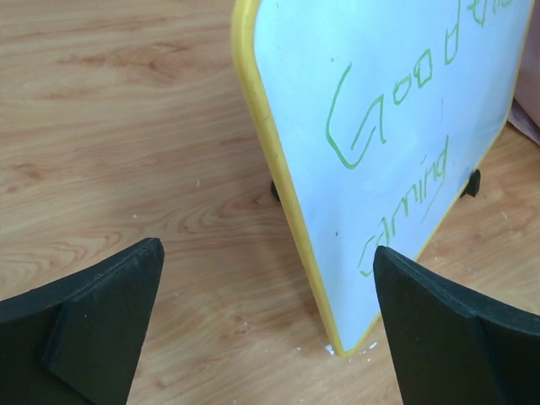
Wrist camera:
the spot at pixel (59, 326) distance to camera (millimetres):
77
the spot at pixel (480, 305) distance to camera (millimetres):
85
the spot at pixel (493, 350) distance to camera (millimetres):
69
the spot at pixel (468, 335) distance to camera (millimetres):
77
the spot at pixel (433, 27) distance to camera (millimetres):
203
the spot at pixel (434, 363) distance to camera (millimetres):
92
